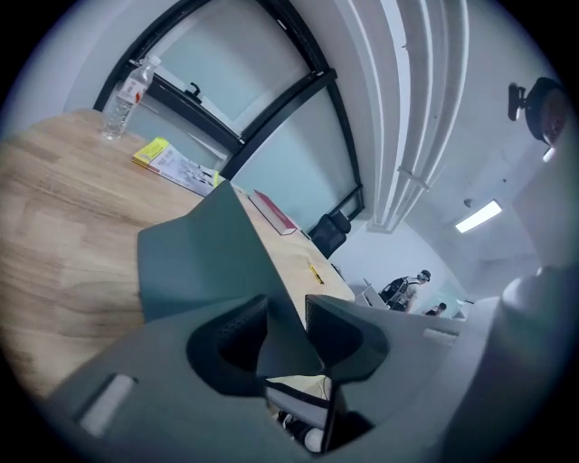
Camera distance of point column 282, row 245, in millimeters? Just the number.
553
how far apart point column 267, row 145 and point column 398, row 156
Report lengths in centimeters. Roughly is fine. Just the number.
144
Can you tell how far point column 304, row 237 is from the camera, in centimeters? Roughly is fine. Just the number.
101
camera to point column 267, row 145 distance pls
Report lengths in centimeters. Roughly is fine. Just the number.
96
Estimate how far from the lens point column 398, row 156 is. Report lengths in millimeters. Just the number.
1195
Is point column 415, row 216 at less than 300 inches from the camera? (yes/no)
Yes.
